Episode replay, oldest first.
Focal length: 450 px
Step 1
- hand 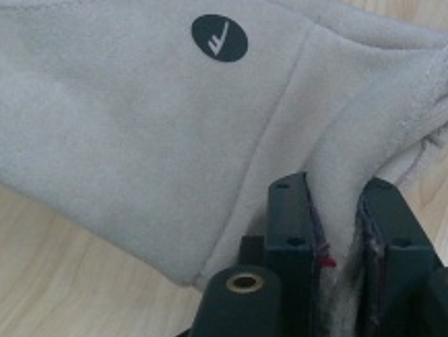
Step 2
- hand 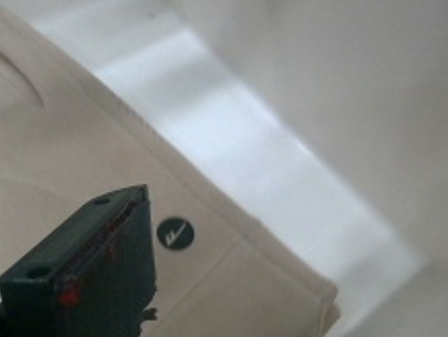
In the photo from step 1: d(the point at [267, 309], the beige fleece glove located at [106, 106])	8.9 centimetres
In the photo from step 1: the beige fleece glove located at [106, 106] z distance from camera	13.5 centimetres
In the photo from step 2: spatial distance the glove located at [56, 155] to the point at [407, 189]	15.4 centimetres
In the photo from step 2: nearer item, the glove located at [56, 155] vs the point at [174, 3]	The glove located at [56, 155]
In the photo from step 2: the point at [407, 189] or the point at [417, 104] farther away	The point at [407, 189]
